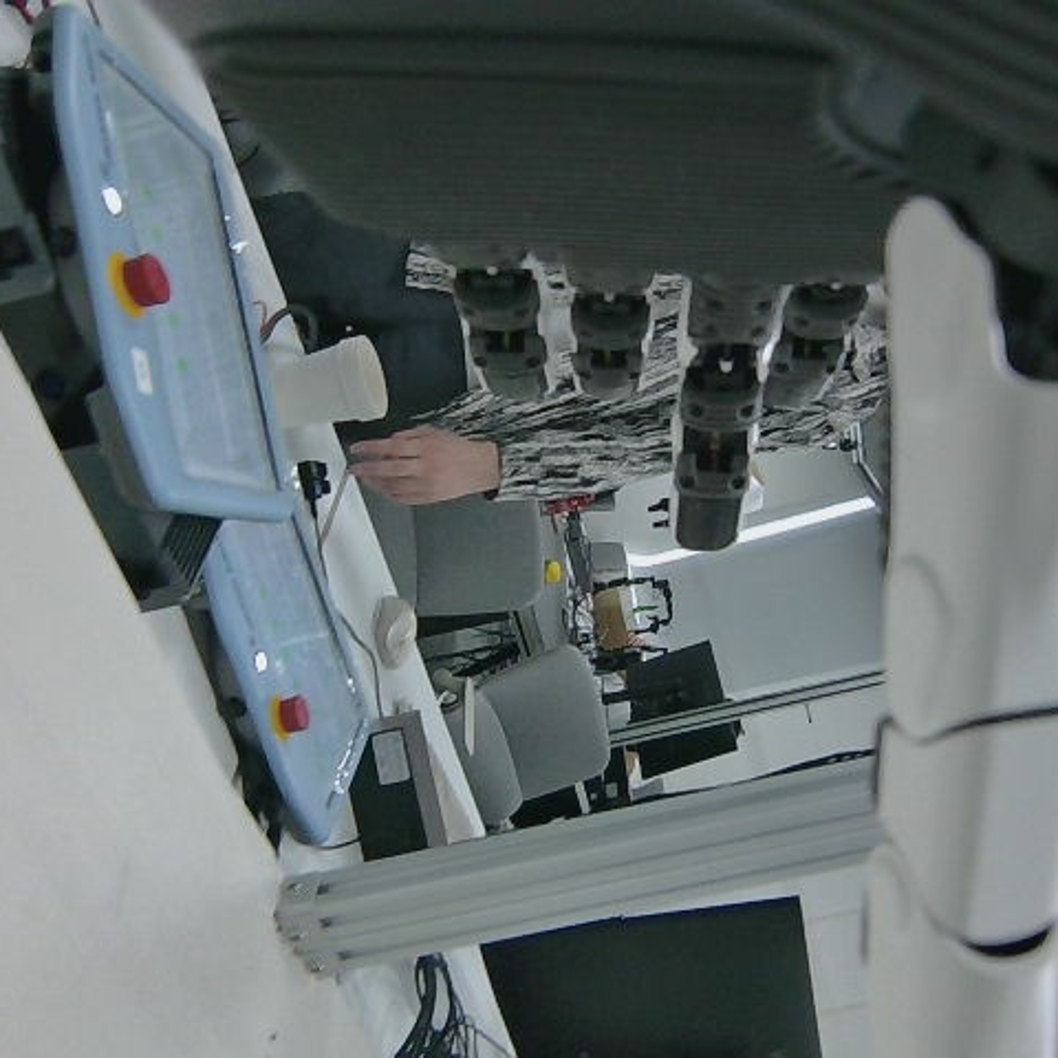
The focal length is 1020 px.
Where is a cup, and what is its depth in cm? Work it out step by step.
Position in the image: (333, 384)
Edge pixels: (326, 349), (333, 422)
Apparent span = √((333 − 326)² + (422 − 349)²) = 73 px
True span ≈ 6.5 cm
Distance = focal length × true span / apparent span = 1020 × 6.5 / 73 = 90.8 cm
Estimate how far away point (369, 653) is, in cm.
105.7
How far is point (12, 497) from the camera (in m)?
0.49
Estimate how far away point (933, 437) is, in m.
0.08
